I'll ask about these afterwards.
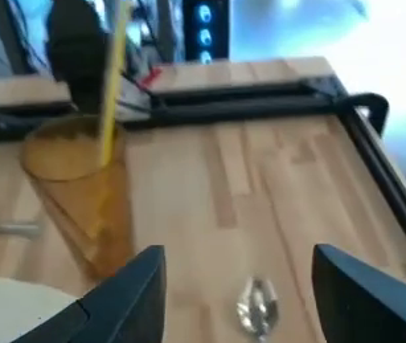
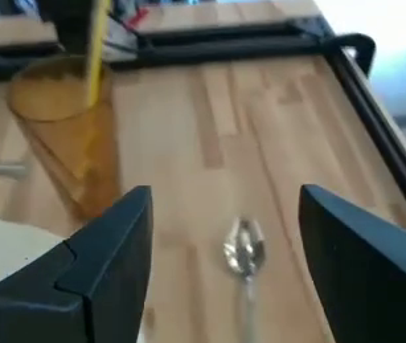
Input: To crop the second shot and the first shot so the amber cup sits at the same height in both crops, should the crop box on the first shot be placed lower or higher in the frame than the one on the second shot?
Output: Lower
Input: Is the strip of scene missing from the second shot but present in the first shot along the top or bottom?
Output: Top
